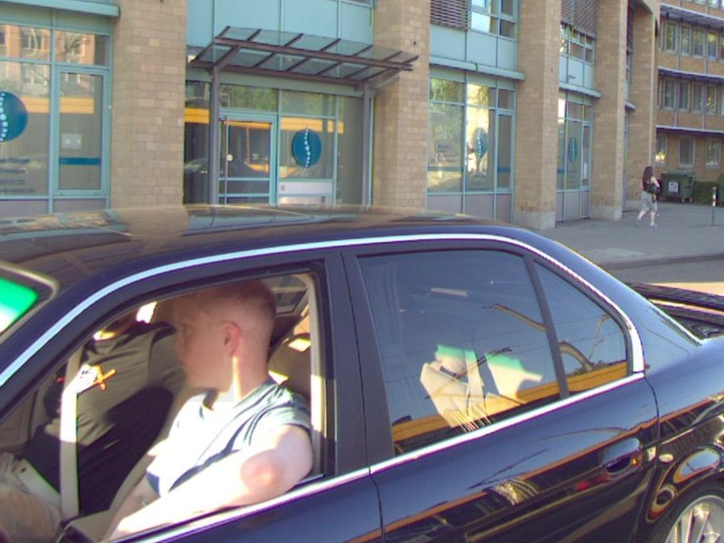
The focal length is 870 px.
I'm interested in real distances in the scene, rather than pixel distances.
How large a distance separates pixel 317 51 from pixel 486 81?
654 cm

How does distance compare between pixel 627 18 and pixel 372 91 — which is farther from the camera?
pixel 627 18

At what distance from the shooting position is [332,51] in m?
14.3

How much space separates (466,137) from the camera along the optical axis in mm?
19172

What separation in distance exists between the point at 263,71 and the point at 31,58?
428cm

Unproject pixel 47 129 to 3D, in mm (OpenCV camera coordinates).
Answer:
(-4588, -2003, 12615)

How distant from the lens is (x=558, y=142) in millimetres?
21100

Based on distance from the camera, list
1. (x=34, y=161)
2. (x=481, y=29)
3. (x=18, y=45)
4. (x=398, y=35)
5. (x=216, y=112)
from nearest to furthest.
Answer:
1. (x=34, y=161)
2. (x=216, y=112)
3. (x=18, y=45)
4. (x=398, y=35)
5. (x=481, y=29)

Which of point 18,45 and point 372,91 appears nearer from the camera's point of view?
point 18,45

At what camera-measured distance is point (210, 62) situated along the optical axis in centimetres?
1383

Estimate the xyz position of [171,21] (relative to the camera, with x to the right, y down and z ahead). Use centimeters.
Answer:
(-289, -364, 1287)

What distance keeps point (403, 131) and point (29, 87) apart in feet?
22.6

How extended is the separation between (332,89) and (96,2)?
4731 millimetres

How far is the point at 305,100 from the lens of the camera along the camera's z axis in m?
15.7

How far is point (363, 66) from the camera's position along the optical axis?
15.6m

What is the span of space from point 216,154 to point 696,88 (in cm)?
3969

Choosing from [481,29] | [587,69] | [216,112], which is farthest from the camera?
[587,69]

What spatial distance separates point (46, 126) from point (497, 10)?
11.2 metres

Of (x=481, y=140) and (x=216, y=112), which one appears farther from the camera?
(x=481, y=140)

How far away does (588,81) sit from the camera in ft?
80.7

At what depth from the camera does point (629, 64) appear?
29.0 m

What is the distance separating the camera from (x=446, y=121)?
729 inches

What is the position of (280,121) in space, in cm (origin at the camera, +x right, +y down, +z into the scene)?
(-144, -257, 1529)
